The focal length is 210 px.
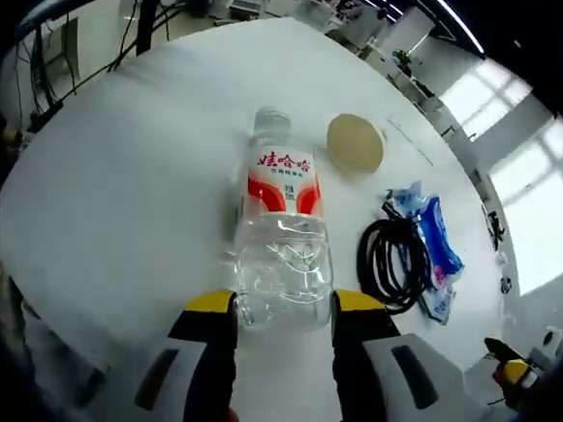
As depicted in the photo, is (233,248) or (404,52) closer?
(233,248)

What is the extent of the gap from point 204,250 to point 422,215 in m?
0.29

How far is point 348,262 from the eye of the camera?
0.612 feet

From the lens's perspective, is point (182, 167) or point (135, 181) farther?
point (182, 167)

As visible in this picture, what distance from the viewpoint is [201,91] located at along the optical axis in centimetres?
19.7

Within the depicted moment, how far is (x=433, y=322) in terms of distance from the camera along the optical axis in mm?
212

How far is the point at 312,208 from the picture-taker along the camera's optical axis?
12.3 cm

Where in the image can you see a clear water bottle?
(280, 231)

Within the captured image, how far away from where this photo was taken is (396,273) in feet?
0.69

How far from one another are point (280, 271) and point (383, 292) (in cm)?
13.5

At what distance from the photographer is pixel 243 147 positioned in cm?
18.9

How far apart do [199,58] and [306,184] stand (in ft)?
0.88

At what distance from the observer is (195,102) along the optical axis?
187 mm

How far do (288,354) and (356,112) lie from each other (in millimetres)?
398

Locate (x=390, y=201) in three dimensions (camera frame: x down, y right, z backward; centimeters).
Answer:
(-1.1, 14.3, -24.3)

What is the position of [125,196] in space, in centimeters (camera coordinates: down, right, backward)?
(-0.9, -11.9, -12.2)

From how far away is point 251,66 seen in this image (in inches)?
10.43

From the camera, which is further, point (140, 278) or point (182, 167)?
point (182, 167)

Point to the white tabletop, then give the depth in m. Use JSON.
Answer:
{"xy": [133, 176], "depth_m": 0.130}
